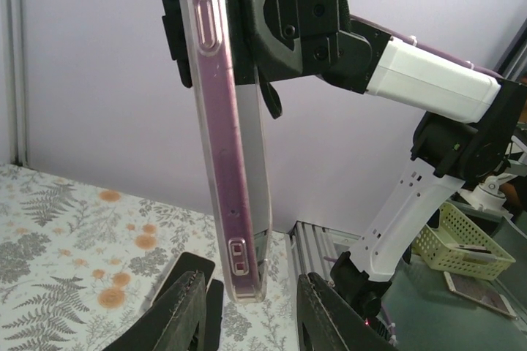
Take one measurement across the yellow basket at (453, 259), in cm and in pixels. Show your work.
True size ≈ 20.9 cm
Edge pixels: (434, 230), (491, 279)
Size in the image = √((491 − 434)² + (279 − 230)²) = 75 px
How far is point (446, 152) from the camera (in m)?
0.402
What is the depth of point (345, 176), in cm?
80.1
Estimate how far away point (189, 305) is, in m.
0.073
